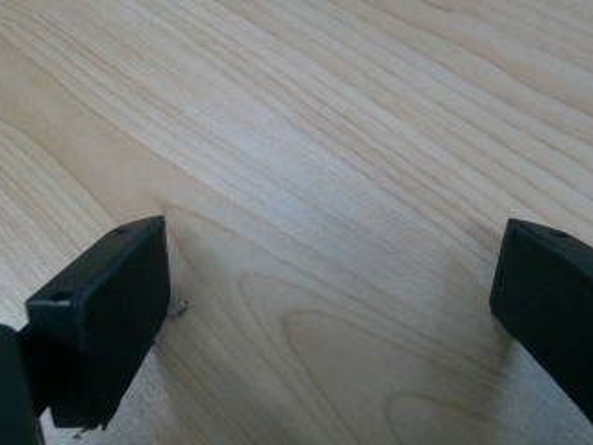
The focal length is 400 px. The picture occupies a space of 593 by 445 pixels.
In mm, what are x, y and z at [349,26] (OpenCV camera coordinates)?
(20, -73, 149)

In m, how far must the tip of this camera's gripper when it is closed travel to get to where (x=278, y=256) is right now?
0.013

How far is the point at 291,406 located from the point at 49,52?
145 millimetres

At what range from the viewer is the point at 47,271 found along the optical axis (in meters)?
0.104

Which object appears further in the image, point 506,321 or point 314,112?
point 314,112

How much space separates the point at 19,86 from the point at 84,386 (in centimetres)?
12.1

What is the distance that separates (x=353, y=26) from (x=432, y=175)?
0.069 m

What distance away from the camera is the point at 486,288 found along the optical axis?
0.103 m

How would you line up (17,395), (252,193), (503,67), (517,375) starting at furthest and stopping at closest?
(503,67)
(252,193)
(517,375)
(17,395)

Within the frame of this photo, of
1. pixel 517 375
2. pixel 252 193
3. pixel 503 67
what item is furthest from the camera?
pixel 503 67

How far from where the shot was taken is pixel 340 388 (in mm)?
91

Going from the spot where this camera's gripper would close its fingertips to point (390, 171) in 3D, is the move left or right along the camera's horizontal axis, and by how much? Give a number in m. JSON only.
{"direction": "right", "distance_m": 0.020}

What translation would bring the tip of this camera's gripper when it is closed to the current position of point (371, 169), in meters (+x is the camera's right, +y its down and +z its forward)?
(0.015, -0.022, 0.007)

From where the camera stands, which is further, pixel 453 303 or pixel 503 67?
pixel 503 67

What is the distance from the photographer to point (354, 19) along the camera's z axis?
0.498 feet

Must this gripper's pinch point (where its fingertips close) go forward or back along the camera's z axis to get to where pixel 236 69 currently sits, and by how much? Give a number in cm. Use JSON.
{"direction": "forward", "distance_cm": 2.6}

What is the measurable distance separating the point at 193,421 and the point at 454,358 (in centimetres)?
6.1

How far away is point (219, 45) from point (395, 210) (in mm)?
88

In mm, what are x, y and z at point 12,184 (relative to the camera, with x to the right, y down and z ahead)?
(-84, -11, 116)

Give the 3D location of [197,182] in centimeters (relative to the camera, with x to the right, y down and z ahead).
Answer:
(-2.9, -1.2, 11.7)

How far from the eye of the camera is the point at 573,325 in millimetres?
68

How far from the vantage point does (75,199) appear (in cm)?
11.4

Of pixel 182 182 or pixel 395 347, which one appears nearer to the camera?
pixel 395 347

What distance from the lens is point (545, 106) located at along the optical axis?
0.433 feet

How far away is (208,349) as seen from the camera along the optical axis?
0.095m

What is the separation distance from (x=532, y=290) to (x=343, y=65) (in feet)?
0.316

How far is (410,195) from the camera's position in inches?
4.55
